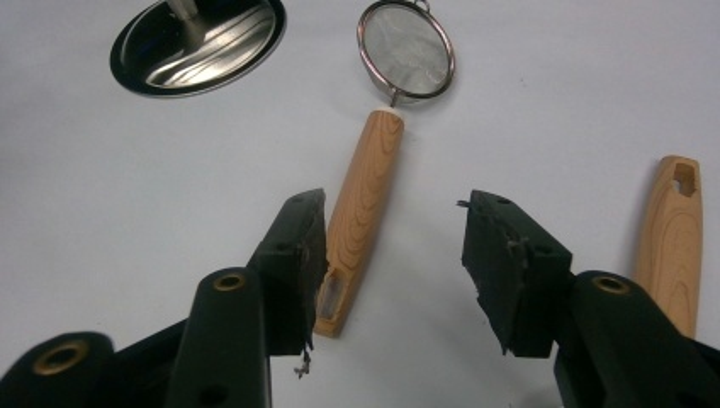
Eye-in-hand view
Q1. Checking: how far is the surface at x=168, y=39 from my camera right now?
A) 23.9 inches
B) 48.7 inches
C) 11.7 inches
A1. C

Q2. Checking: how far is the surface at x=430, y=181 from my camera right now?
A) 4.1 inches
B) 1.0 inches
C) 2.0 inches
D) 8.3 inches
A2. D

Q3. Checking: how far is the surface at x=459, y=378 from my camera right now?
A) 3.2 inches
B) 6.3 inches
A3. B

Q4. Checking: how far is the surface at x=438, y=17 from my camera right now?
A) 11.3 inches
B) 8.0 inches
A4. A

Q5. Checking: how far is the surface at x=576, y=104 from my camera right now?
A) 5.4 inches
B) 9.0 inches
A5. B

